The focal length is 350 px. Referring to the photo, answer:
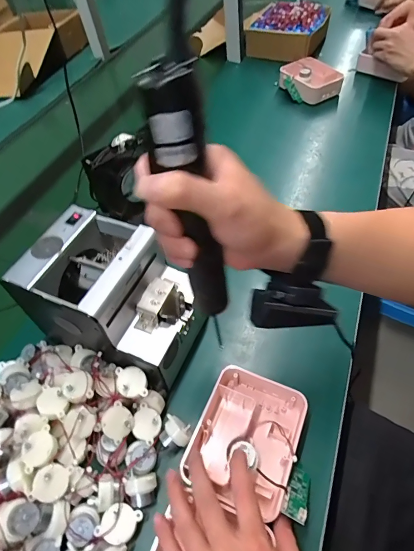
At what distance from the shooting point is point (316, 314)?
0.973 ft

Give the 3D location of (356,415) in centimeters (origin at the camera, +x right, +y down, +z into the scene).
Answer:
(21.7, 20.3, 51.4)

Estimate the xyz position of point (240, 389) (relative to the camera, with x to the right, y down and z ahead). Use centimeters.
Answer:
(4.0, 13.7, 42.2)

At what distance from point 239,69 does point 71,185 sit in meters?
0.57

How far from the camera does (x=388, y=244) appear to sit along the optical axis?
1.078ft

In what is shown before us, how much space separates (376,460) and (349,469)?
3.7 cm

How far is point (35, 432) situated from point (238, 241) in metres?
0.29

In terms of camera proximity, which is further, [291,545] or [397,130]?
[397,130]

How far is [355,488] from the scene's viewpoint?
464 mm

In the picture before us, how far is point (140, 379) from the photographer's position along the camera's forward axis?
1.272 ft

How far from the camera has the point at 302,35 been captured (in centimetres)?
88.3

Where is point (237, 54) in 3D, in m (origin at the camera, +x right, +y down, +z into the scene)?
(0.082, -0.595, 0.953)

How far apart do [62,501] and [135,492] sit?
7.0 cm

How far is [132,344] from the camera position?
1.269 ft

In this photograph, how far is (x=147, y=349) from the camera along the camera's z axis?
384mm

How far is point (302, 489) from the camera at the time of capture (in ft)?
1.13

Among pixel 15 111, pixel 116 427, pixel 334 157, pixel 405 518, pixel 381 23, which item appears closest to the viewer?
pixel 116 427

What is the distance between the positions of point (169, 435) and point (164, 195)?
27.1 centimetres

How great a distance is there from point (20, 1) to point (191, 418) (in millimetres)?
2213

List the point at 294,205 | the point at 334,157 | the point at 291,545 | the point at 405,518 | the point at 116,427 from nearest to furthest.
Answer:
1. the point at 291,545
2. the point at 116,427
3. the point at 405,518
4. the point at 294,205
5. the point at 334,157

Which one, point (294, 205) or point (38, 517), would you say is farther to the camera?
point (294, 205)

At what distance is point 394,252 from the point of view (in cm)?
33.0

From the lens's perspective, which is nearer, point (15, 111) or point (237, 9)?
point (237, 9)
